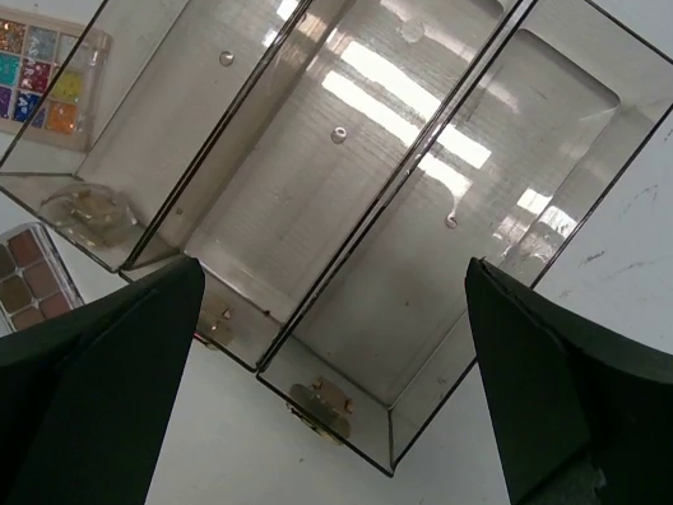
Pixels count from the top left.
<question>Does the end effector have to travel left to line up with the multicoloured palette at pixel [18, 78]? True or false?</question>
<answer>true</answer>
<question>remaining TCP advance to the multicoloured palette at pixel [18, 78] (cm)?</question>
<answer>That'd be 16.3 cm.</answer>
